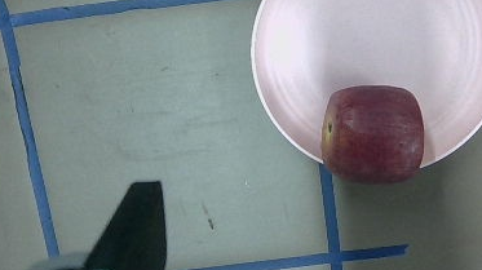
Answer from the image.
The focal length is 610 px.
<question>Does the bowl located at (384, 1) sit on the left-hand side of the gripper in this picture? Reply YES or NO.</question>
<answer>NO</answer>
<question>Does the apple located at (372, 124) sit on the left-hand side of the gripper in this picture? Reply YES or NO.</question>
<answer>NO</answer>
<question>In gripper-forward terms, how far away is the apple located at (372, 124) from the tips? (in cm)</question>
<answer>25.0 centimeters</answer>
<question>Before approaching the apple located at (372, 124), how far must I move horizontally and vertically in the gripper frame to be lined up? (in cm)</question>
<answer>right: 3.2 centimeters, down: 6.7 centimeters</answer>
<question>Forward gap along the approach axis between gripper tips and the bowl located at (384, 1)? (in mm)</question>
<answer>323 millimeters</answer>
